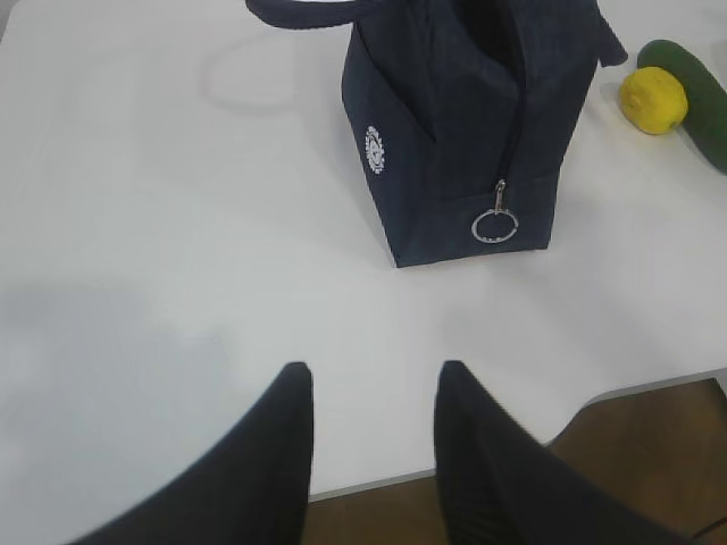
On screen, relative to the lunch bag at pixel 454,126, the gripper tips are lower.
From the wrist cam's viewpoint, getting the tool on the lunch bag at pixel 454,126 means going up.
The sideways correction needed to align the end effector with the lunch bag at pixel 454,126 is 48mm to the right.
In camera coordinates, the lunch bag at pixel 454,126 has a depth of 320mm.
